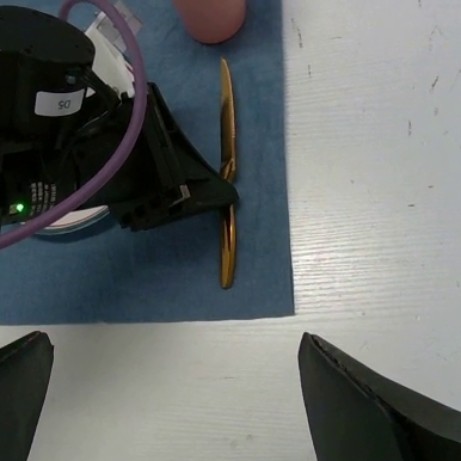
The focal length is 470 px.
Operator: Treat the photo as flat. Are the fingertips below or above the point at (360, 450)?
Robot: above
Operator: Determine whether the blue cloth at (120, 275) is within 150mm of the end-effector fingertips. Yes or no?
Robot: no
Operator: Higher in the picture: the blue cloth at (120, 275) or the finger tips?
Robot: the blue cloth at (120, 275)
